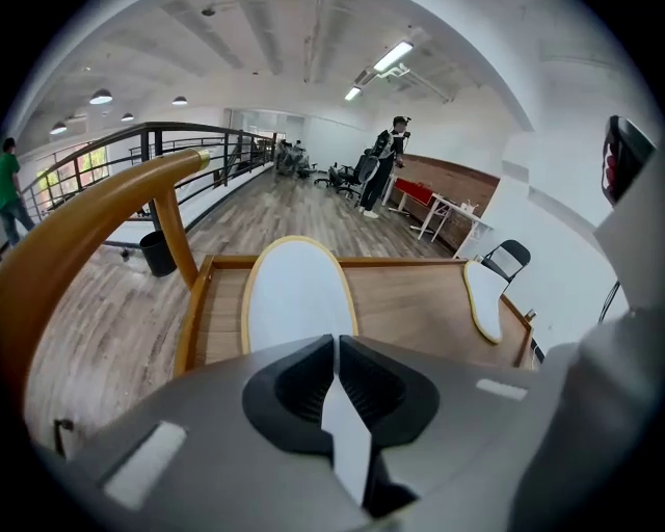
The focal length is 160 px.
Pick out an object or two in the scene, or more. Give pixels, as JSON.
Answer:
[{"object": "curved light-wood rail", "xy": [94, 224]}]

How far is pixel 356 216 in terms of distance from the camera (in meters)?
2.497

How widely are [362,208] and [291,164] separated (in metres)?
2.484

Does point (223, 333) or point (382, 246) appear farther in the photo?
point (382, 246)

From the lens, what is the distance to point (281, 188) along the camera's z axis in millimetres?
2860

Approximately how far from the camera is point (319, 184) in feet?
12.683

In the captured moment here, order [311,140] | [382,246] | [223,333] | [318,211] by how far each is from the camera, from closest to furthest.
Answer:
[223,333] → [382,246] → [318,211] → [311,140]

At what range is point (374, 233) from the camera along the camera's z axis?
2116 millimetres

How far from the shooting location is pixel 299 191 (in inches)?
116.00

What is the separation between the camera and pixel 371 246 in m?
1.776

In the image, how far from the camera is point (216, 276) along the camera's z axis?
162mm

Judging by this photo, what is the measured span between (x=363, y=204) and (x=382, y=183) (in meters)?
0.509

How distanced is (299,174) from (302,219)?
311.1 cm

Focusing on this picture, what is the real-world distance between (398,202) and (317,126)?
3.738 metres

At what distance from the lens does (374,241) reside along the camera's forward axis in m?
1.905

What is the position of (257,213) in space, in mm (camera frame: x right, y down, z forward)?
(-943, -576, 1785)

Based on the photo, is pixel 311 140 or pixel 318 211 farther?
pixel 311 140

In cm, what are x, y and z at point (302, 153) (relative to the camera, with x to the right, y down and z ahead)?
(-82.0, -288.1, 370.0)
